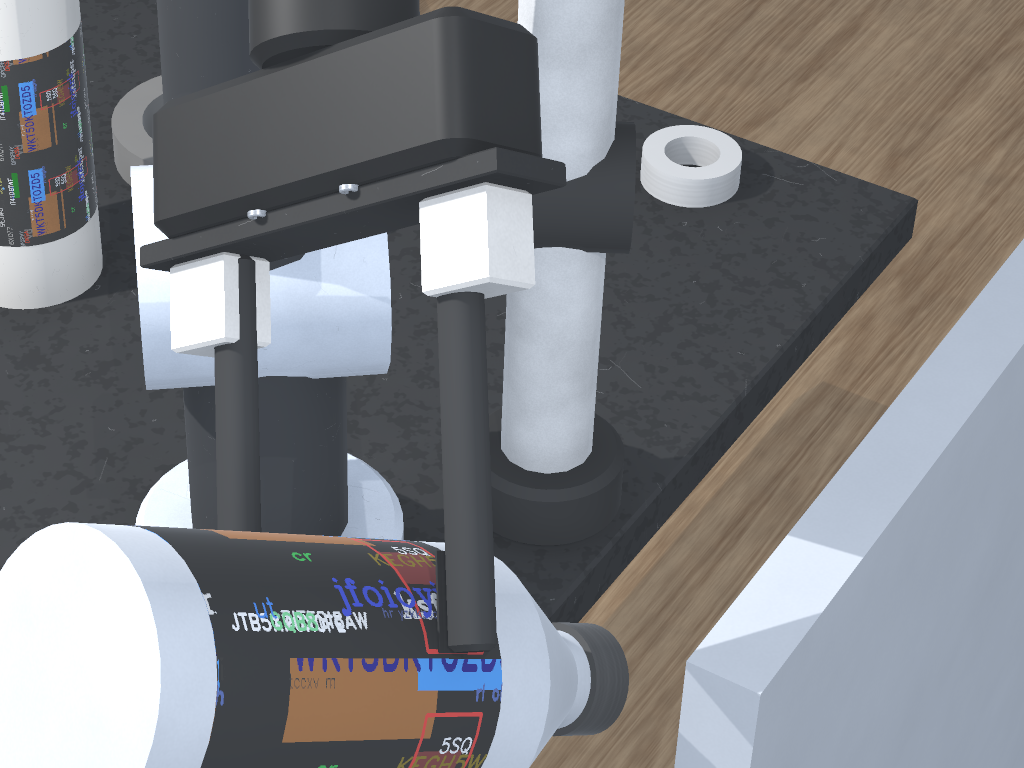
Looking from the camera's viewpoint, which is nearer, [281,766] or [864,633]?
[281,766]

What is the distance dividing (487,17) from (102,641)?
17.2 centimetres

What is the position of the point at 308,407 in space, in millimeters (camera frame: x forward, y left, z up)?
(990, 85, -10)

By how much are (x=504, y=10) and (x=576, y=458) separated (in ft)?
7.118

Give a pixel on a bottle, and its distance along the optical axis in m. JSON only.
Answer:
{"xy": [276, 657], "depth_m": 0.513}

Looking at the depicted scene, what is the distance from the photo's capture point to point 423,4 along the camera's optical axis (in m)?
3.204

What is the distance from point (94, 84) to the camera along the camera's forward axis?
4.645 ft

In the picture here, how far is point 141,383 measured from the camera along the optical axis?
1.194 metres

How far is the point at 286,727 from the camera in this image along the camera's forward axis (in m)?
0.515

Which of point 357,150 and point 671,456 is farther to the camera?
point 671,456

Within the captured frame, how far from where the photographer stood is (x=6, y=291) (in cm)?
123.3

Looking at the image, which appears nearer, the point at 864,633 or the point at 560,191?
the point at 864,633

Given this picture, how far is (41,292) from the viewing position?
1235 millimetres

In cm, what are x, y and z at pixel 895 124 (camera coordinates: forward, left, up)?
(300.6, -48.7, 33.0)

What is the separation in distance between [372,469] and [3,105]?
264 mm

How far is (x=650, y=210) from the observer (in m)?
1.331

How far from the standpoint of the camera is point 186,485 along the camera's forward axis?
3.548 ft

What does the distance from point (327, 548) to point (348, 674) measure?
0.118 ft
